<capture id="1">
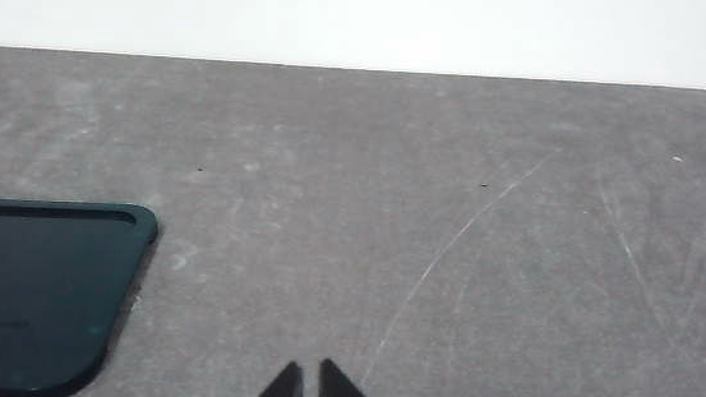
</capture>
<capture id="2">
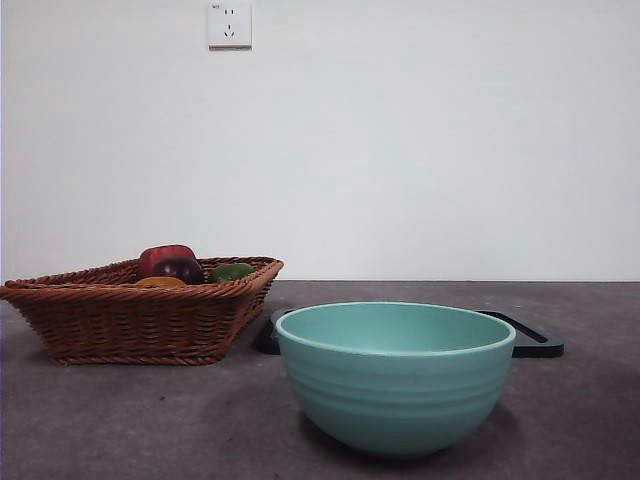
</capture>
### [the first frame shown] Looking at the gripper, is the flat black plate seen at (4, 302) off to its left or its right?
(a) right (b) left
(b) left

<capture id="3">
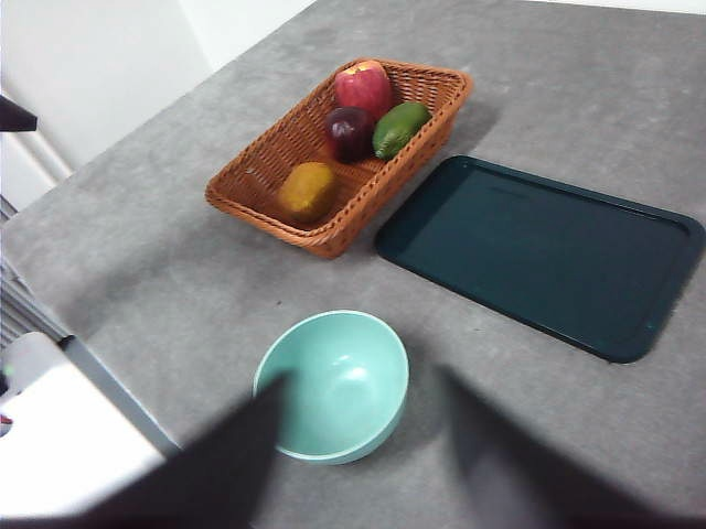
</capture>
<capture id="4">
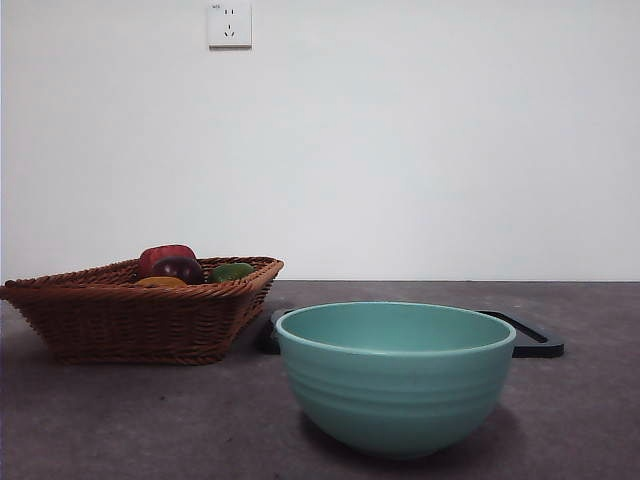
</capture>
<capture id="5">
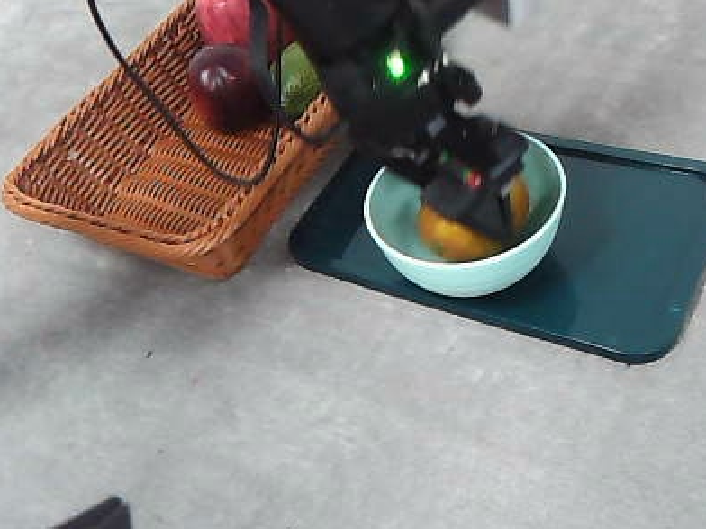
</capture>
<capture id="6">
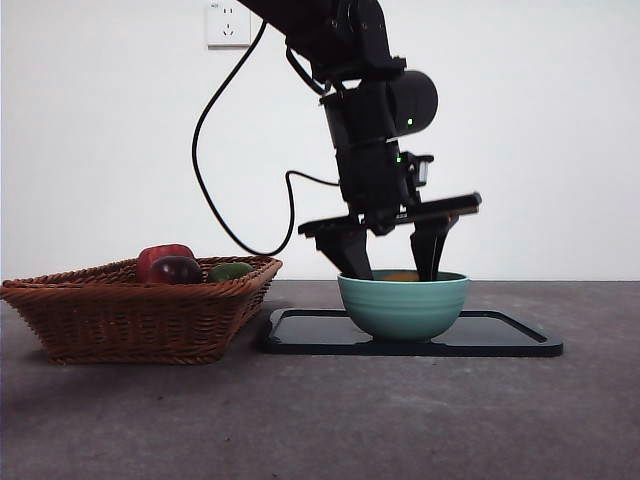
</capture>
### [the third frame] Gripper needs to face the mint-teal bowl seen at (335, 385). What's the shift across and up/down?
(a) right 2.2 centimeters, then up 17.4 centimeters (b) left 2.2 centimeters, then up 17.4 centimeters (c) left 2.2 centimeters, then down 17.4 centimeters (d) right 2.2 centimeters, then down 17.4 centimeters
(c) left 2.2 centimeters, then down 17.4 centimeters

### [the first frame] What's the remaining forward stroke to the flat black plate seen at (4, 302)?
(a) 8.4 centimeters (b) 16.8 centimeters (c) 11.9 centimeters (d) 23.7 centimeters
(b) 16.8 centimeters

